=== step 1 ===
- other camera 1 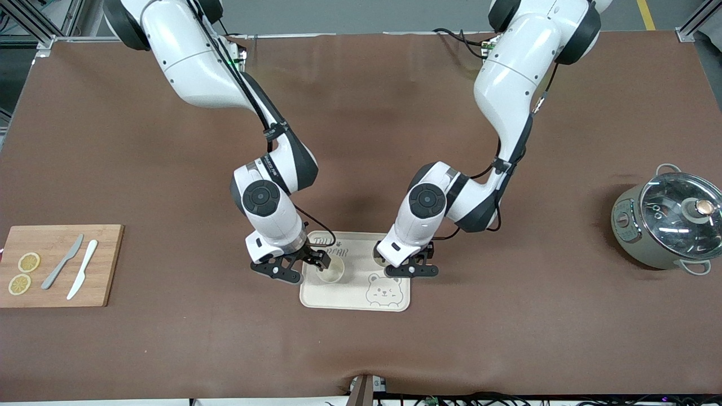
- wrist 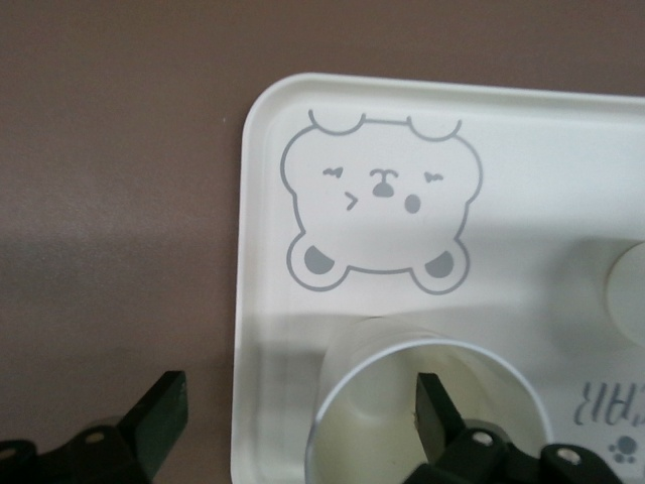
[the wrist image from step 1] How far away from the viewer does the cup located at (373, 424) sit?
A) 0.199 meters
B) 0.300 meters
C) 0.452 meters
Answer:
A
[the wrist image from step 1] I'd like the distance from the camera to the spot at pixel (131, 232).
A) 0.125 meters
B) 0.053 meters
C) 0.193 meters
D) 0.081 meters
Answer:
C
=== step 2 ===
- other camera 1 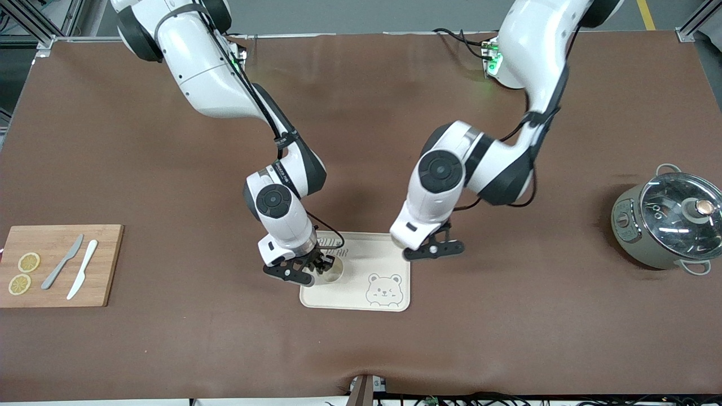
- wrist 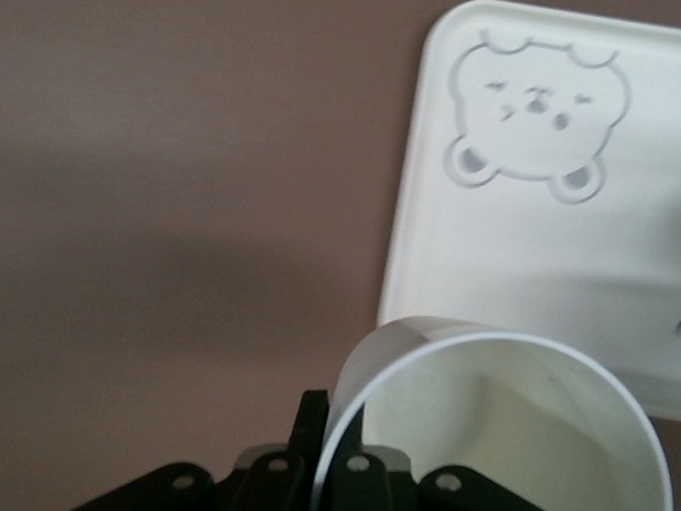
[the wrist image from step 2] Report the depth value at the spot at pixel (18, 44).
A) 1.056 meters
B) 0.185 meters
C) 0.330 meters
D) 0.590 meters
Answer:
C
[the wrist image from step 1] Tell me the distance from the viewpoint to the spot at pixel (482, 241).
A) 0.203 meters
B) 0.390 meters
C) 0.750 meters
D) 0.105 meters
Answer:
A
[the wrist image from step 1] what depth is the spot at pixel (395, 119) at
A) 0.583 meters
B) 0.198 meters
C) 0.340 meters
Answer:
B
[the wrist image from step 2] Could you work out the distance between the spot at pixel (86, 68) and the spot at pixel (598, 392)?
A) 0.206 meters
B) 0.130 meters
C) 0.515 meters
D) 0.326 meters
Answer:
D
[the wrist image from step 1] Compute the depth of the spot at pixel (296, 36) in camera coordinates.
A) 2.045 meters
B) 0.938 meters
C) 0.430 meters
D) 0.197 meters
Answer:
D
